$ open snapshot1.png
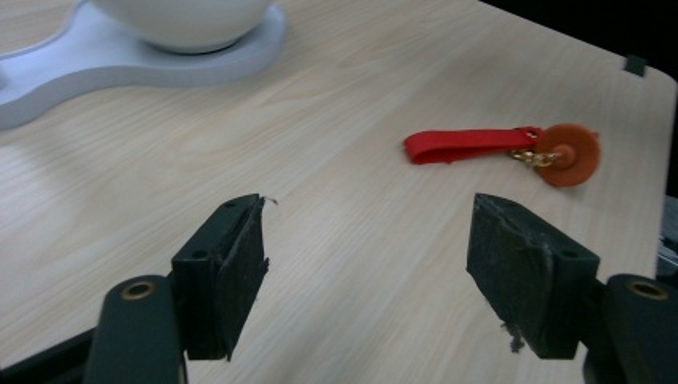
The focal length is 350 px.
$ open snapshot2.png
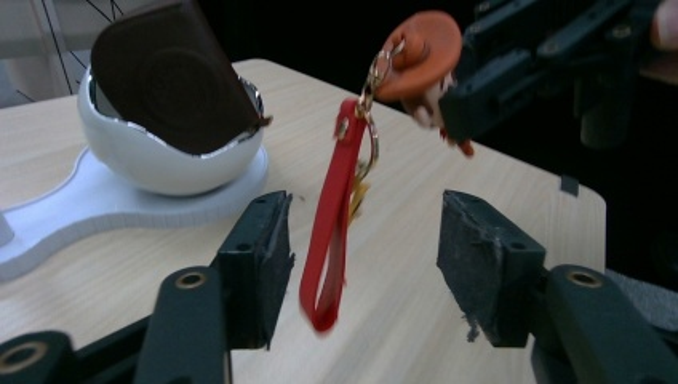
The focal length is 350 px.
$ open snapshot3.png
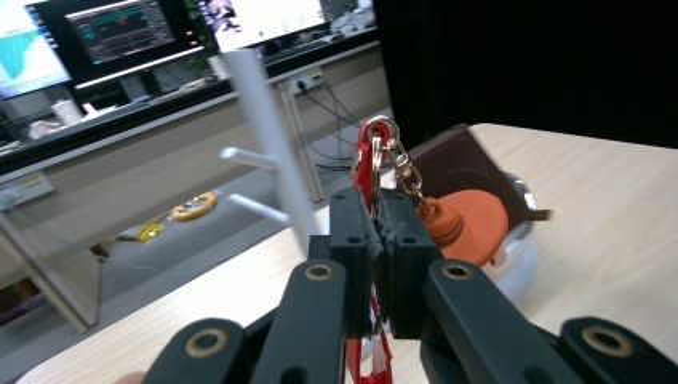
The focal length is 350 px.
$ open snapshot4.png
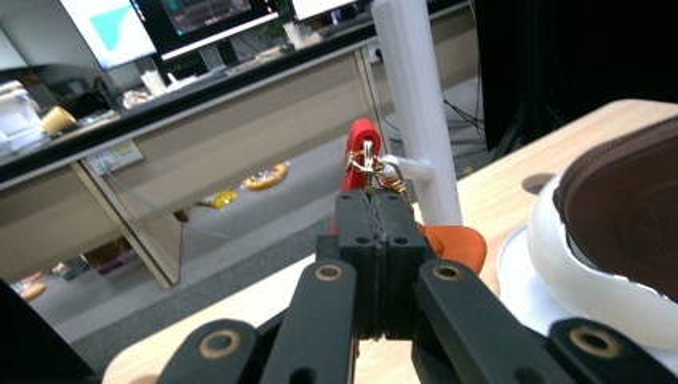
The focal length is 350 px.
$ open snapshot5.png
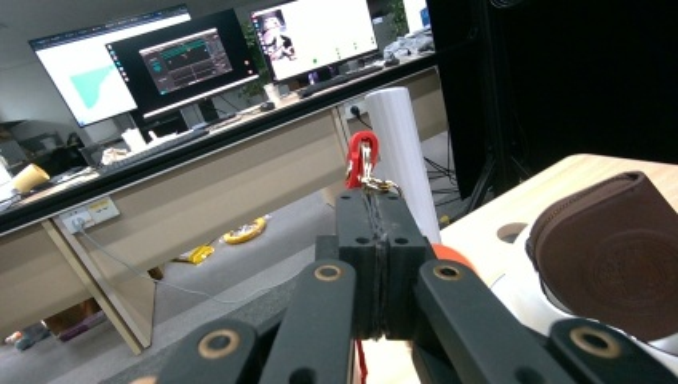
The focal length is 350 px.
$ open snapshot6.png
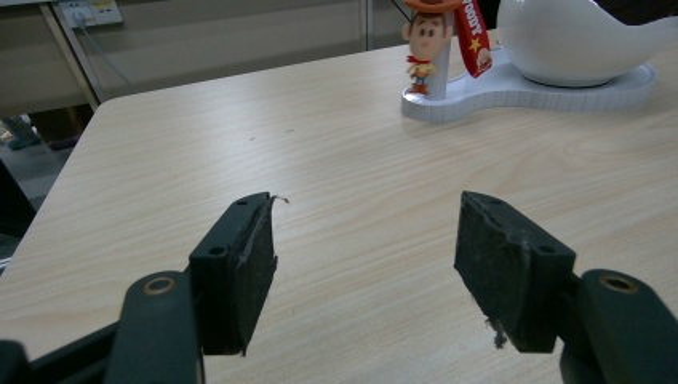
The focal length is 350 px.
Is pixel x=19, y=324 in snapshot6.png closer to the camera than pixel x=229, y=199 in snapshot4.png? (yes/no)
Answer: Yes.
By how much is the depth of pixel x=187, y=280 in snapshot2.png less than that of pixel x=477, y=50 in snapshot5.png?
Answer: 123.0 cm.
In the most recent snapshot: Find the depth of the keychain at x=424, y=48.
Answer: 28.4 cm.
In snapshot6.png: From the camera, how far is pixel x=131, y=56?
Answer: 137.4 cm.
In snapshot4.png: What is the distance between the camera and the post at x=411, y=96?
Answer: 13.9 cm.
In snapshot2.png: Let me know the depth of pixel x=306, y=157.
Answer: 40.1 cm.
